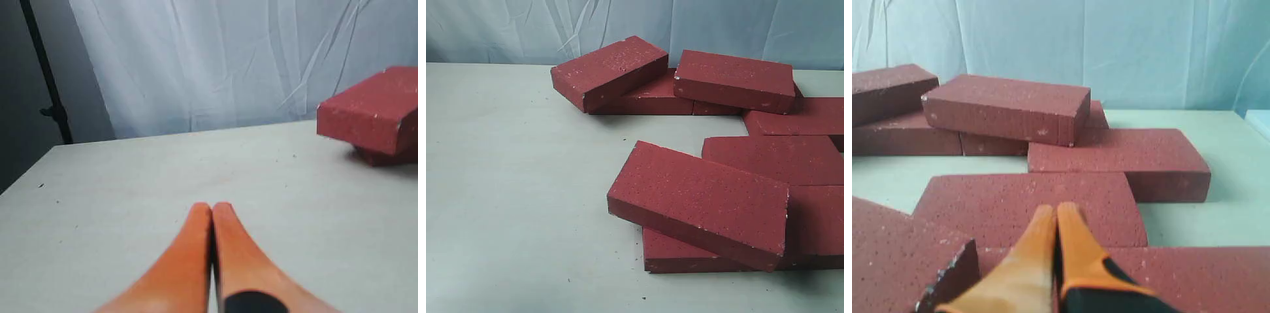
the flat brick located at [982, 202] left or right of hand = left
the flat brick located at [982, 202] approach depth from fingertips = 8 in
